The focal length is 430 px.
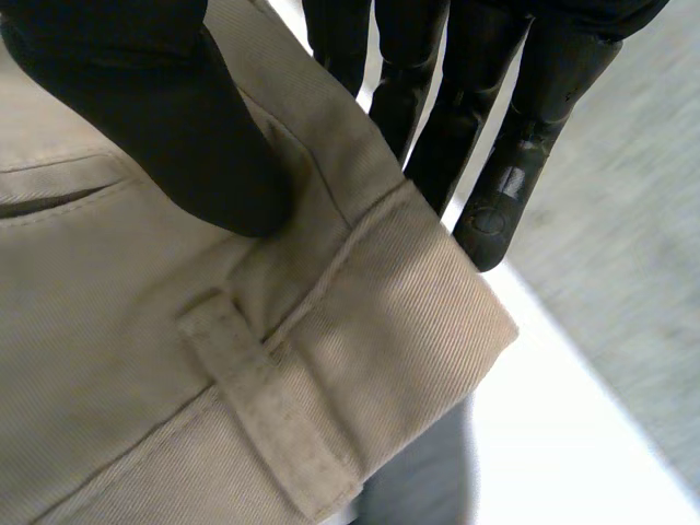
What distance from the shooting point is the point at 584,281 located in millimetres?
538

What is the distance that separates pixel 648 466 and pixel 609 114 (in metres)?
0.404

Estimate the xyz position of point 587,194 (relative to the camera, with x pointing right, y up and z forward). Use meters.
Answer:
(0.293, 0.079, 0.520)

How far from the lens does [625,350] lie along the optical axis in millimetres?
527

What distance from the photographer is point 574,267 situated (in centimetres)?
54.1

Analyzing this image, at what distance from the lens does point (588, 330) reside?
1.788 feet

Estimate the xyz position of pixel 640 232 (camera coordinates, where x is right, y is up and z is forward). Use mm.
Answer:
(343, 31, 498)

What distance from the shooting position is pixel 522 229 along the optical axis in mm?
566

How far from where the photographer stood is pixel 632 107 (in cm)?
48.1

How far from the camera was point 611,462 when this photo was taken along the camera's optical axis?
42.8cm

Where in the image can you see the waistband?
[210,442]

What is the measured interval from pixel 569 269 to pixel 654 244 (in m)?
0.094

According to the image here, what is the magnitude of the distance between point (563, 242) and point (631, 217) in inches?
3.06

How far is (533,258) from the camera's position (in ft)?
1.854

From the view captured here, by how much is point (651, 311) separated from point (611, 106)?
24.4 cm
